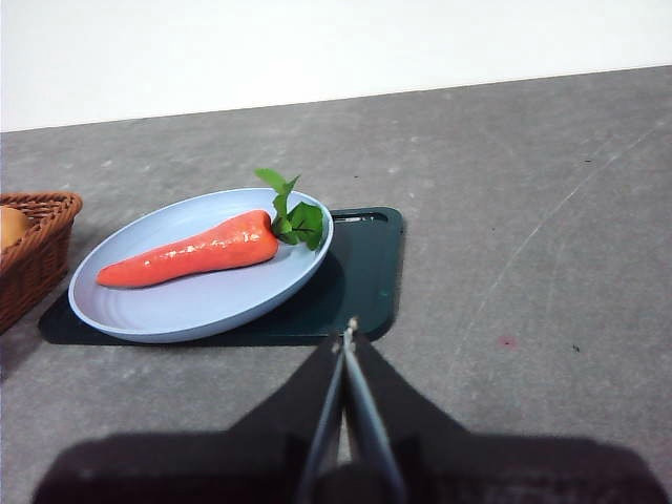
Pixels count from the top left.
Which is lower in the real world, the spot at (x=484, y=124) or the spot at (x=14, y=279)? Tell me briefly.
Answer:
It's the spot at (x=484, y=124).
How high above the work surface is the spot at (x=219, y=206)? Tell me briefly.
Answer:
Its height is 2.4cm.
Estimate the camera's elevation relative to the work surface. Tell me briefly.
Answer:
The camera is at 21.7cm.
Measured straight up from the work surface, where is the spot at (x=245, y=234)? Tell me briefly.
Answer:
It's 3.9cm up.
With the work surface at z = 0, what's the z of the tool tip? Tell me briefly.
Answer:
The drop is 12.5cm.
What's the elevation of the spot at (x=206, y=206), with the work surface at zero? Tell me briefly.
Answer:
It's 2.5cm up.
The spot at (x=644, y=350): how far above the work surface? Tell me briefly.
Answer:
Its height is 0.0cm.
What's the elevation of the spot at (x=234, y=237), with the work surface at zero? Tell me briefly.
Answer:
It's 3.9cm up.
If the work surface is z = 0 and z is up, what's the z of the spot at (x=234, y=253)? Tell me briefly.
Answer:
It's 2.9cm up.
